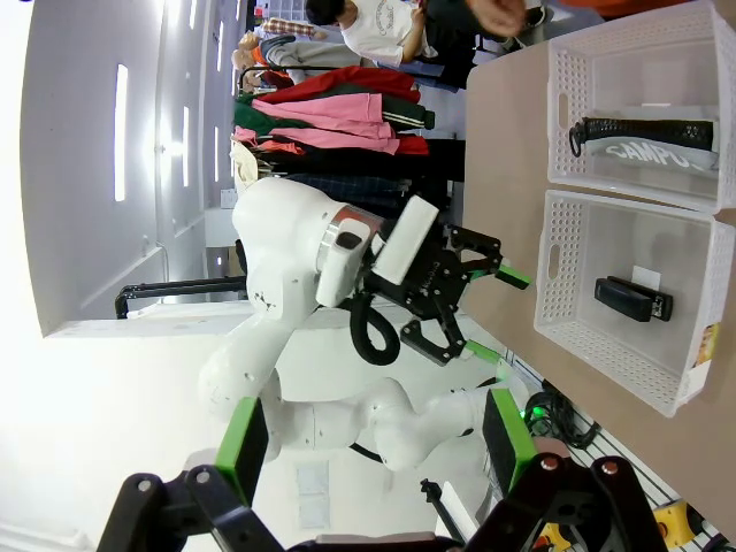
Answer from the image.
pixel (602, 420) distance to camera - 544 mm
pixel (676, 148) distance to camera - 312 mm
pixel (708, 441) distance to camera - 343 mm
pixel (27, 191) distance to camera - 1493 mm
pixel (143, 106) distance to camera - 3027 mm
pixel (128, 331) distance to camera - 1843 mm
